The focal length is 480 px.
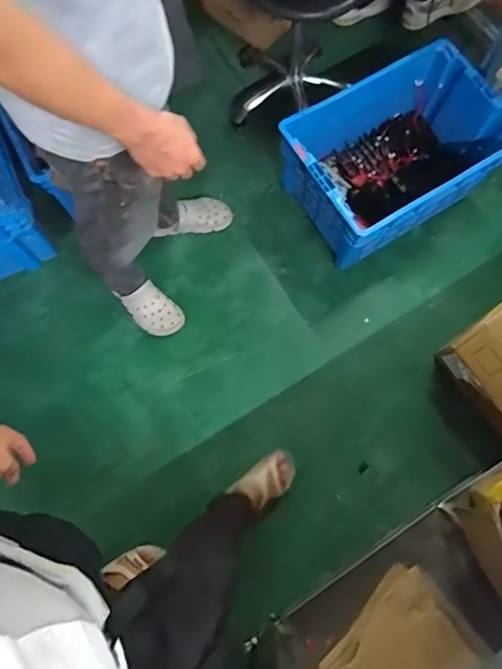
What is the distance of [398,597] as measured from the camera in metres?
1.236

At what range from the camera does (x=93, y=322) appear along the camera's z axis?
61.55 inches

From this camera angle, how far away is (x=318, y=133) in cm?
139.7

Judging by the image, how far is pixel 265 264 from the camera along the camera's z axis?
1579 millimetres

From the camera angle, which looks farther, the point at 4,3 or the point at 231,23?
the point at 231,23

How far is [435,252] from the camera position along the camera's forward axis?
1.528 metres

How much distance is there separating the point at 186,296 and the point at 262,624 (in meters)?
0.942

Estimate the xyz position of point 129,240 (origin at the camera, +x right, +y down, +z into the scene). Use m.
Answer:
(-0.277, -0.217, 1.100)

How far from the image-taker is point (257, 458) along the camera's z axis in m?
1.414

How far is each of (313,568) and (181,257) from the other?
99.8 cm

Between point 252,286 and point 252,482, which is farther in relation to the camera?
point 252,286

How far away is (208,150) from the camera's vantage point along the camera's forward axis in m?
1.644

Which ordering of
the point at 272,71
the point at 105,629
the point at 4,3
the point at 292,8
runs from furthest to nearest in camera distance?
1. the point at 272,71
2. the point at 292,8
3. the point at 105,629
4. the point at 4,3

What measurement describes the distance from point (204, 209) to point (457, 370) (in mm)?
887

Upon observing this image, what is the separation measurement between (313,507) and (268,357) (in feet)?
1.463

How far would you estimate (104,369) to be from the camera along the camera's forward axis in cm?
153.1

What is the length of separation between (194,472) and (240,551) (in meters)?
0.243

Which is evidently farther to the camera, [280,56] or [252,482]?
[280,56]

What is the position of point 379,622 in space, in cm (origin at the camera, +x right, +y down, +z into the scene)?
(31.2, 69.5, 120.9)

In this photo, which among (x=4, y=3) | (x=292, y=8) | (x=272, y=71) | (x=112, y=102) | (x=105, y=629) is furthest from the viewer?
(x=272, y=71)

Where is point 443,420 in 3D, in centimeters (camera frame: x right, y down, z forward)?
(56.4, 25.0, 141.1)

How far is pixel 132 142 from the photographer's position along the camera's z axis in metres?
0.613

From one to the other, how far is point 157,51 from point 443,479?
1.262 meters
